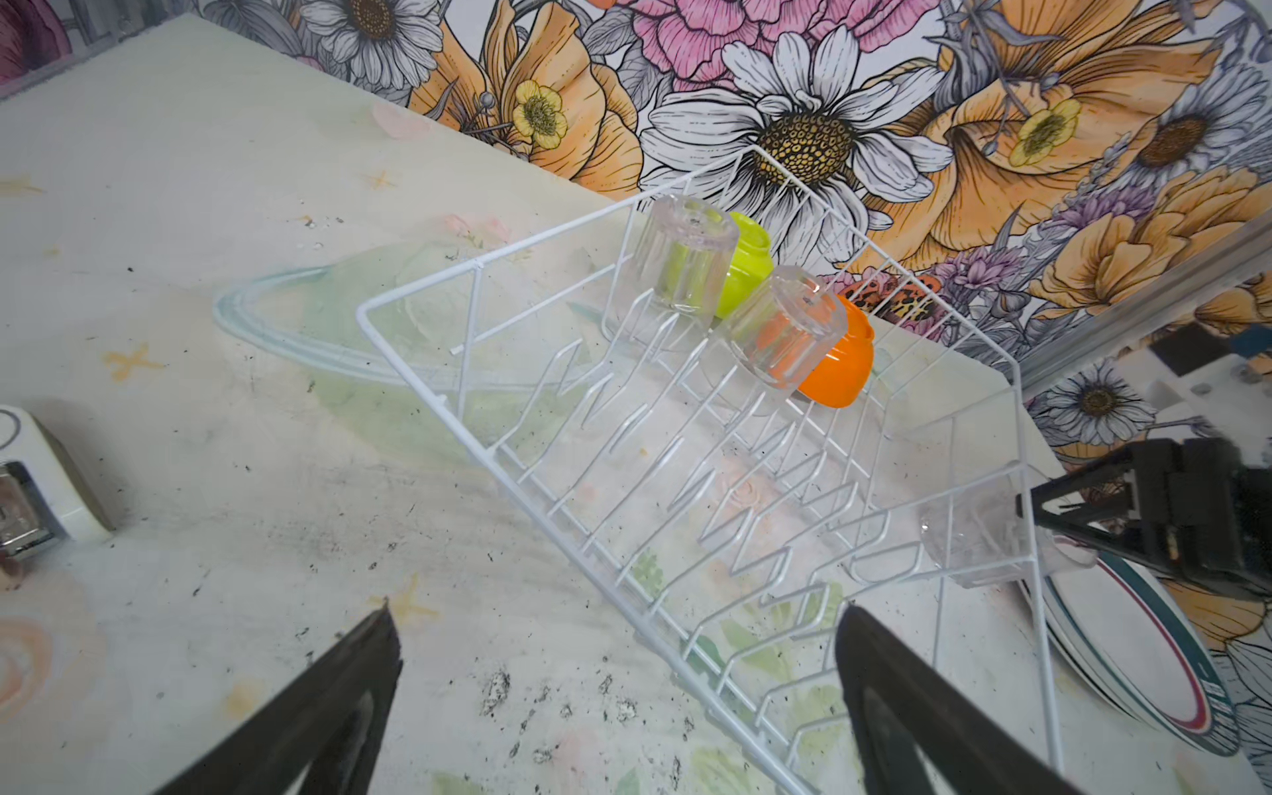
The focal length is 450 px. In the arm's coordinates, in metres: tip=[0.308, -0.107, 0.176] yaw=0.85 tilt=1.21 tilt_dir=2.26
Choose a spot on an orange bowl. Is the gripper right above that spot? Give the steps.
Orange bowl: pixel (837, 379)
Where the gripper would land: (475, 725)
Offset right in the image ≈ 0.262 m
Offset up in the image ≈ 0.241 m
Image right, in the arm's axes = (cos(yaw), sin(yaw)) = (cos(0.85), sin(0.85)) = (0.660, 0.751)
Image up, in the arm's axes = (-sin(yaw), cos(yaw)) = (-0.751, 0.660)
Move = offset right × image right + offset up × image up = 0.262 × (0.660, 0.751) + 0.241 × (-0.751, 0.660) = (-0.008, 0.356) m
New position = tip + move = (0.308, -0.107) + (-0.008, 0.356) = (0.300, 0.249) m
Distance to move = √((-0.008)² + 0.356²) = 0.356 m
Lined up (within 0.02 m)? 0.356 ≥ 0.02, so no
